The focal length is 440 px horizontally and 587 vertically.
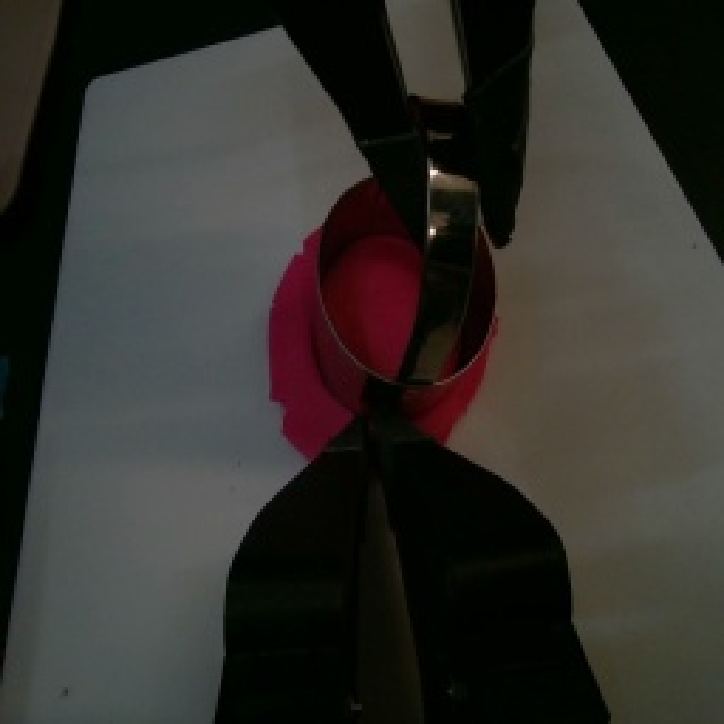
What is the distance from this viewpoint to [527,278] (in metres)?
0.17

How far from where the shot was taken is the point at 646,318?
162mm

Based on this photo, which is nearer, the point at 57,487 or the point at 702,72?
the point at 57,487

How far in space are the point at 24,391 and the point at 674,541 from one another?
0.795ft

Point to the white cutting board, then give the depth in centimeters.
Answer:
(171, 284), 19.1 centimeters

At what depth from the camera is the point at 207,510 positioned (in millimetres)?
154

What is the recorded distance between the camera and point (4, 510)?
16.2 cm

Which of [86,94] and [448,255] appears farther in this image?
[86,94]

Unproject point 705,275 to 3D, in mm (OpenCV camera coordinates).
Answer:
(131, -25, 166)

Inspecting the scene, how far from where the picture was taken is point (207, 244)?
7.74 inches

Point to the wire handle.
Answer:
(448, 270)

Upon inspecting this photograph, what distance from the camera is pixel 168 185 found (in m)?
0.21

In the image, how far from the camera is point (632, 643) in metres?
0.13

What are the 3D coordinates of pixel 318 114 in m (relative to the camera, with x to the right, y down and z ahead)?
(-0.022, -0.092, 0.219)

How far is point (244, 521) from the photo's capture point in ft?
0.50

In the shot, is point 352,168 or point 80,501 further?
point 352,168

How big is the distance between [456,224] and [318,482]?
0.209 ft

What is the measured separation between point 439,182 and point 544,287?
73 millimetres

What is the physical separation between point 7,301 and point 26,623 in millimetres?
111
